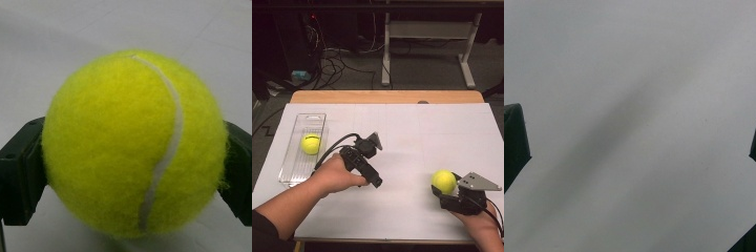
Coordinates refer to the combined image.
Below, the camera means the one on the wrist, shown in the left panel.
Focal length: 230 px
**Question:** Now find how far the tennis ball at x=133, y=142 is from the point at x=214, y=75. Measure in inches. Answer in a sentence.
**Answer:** The actual distance between the point at x=214, y=75 and the tennis ball at x=133, y=142 is close to 7.5 inches.

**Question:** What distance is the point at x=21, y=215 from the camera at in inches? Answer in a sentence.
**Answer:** The z-distance from the camera to the point at x=21, y=215 is 2.7 inches.

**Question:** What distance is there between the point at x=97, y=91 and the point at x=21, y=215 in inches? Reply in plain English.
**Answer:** Straight-line distance, the point at x=97, y=91 to the point at x=21, y=215: 1.8 inches.

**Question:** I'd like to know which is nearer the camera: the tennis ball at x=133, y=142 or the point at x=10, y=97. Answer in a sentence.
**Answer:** Depth-wise, of the tennis ball at x=133, y=142 and the point at x=10, y=97, the nearer is the tennis ball at x=133, y=142.

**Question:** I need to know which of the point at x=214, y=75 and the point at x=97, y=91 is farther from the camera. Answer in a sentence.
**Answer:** Between the point at x=214, y=75 and the point at x=97, y=91, the one lying at greater depth is the point at x=214, y=75.

